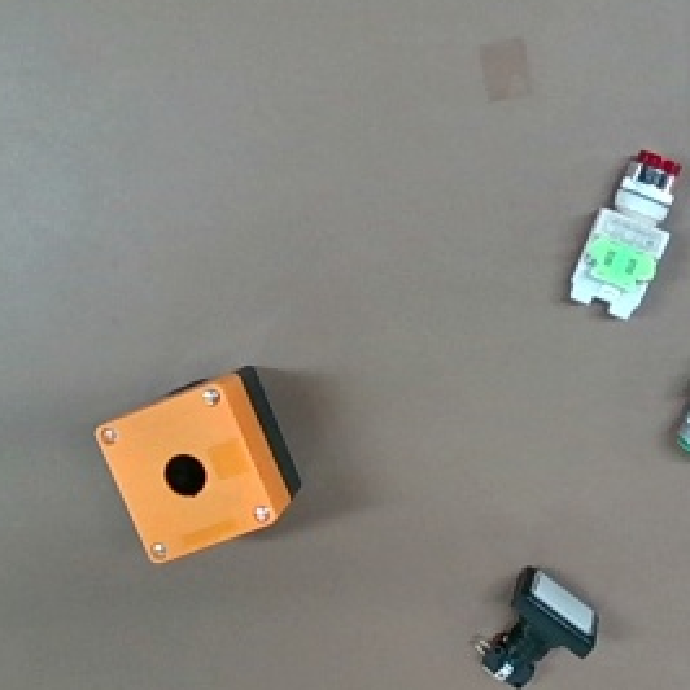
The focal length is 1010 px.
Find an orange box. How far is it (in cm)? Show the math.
Pixel: (198, 460)
Opposite edges: (123, 498), (282, 434)
Apparent size = sqrt((282 - 123)^2 + (498 - 434)^2) = 171 px
Real size: about 8.8 cm
Distance from the camera = focal length * real size / apparent size = 1010 * 8.8 / 171 = 52.0 cm
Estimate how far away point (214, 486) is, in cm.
50.4
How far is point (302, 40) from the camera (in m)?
0.52
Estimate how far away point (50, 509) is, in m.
0.58
